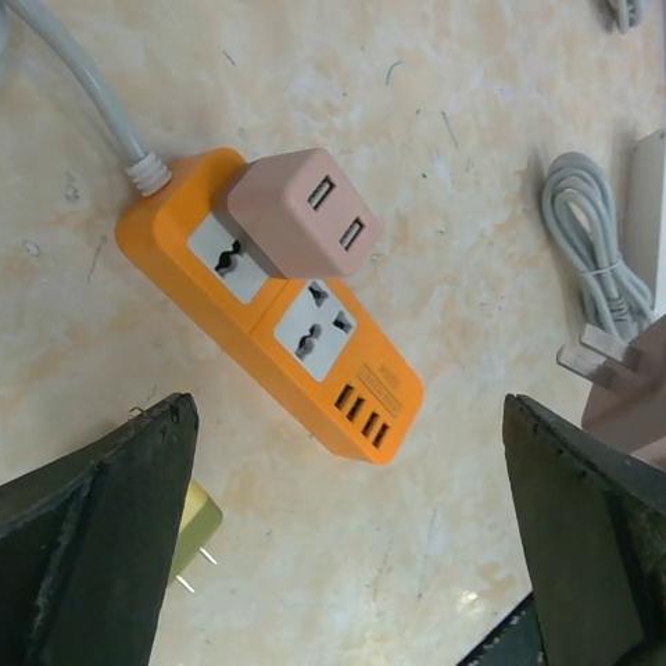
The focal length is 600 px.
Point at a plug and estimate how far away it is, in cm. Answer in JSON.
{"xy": [296, 207], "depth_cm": 18.4}
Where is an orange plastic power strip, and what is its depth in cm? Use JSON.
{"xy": [357, 405], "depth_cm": 27.2}
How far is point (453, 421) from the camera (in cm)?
37.0
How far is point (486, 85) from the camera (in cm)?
38.2
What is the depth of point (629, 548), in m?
0.083
